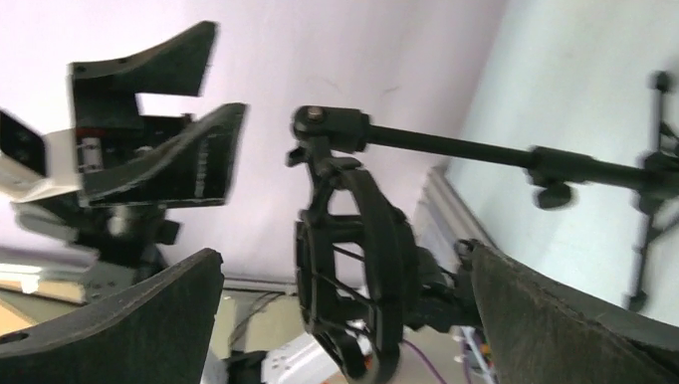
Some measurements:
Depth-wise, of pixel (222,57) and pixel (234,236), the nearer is pixel (222,57).
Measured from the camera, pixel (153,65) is 35 cm away.
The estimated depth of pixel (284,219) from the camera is 80 cm.
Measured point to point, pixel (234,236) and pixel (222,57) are 32 cm apart.
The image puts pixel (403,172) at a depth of 78 cm.
